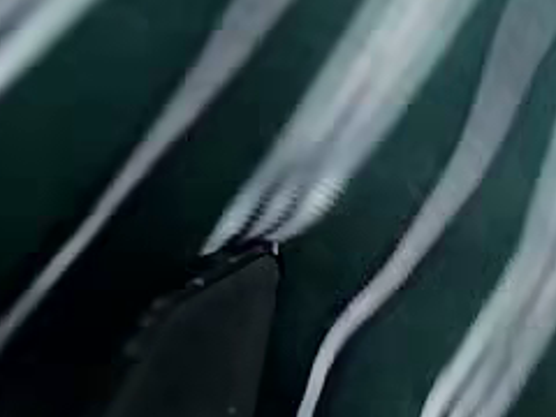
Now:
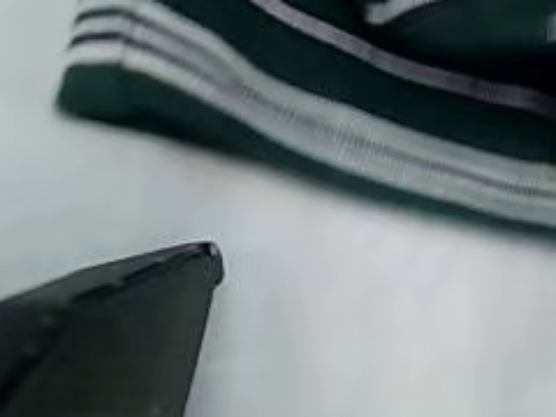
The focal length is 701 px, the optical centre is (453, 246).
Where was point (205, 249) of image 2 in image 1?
on the gripper
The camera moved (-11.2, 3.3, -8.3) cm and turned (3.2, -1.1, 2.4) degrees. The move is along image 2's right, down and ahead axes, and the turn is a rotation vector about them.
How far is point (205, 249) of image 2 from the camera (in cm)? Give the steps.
In image 1: it moves with the camera, so can't triangulate
Estimated depth: about 9.4 cm
